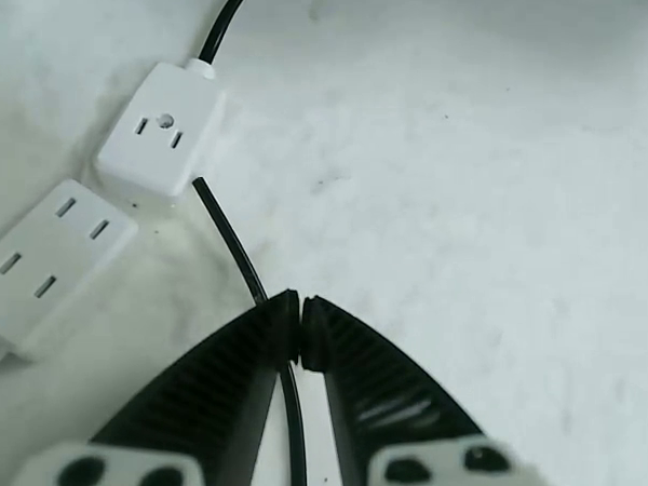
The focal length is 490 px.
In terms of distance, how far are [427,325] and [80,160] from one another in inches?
5.68

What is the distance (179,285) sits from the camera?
0.172 meters

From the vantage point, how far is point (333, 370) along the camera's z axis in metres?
0.106

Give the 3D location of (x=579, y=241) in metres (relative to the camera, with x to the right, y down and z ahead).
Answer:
(0.113, -0.001, 0.221)

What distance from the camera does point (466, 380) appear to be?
0.185 metres

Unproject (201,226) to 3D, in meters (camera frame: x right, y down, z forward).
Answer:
(-0.045, -0.006, 0.181)

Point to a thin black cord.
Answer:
[227, 235]

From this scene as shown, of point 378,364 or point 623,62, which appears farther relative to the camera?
point 623,62

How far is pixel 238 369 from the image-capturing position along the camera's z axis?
10.5cm

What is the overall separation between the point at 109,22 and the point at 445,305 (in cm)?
17.9

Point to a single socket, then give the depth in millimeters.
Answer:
(159, 129), 168 millimeters

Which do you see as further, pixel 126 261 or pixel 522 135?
pixel 522 135

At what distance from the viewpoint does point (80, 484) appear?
0.232ft

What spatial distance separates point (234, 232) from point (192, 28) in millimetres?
98

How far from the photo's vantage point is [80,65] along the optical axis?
0.194m

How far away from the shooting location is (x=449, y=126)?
0.739 feet

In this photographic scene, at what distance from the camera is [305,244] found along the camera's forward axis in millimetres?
188

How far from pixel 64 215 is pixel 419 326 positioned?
13.0 cm

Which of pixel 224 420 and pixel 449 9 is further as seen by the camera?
pixel 449 9
